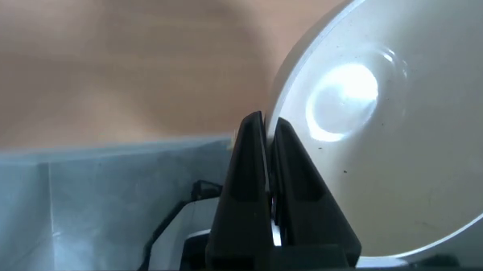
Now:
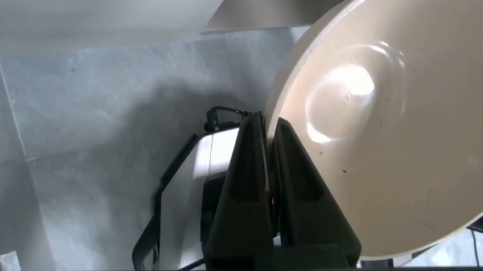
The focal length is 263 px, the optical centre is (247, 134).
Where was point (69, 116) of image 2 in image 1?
[91, 199]
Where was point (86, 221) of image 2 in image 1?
out of view
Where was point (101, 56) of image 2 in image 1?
[122, 155]
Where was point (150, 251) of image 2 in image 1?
out of view
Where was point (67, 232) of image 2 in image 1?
out of view
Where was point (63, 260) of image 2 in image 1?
out of view
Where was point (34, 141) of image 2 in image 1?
[61, 218]
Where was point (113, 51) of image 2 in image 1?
[131, 150]
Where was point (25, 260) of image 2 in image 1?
out of view
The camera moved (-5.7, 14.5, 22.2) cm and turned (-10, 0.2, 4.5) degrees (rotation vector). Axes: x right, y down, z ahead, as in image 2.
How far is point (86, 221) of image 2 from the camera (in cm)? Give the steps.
Same point in image 1: out of view, so can't triangulate
Estimated depth ≈ 66.5 cm
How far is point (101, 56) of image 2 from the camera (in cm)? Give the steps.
Same point in image 1: (122, 155)
Lens distortion: small
Without the rotation = (122, 155) rotated by (10, -0.2, -4.5) degrees = (121, 119)
Shift in y = 119 − 56 = 63 px
Pixels from centre = 119 − 134 = -15 px
Depth = (focal length × move down − pixels from centre × move ahead) / shift = (263 × 14.5 − (-15) × 22.2) / 63 = (3813.5 − (-333)) / 63 = 4146.5 / 63 = 65.8 cm
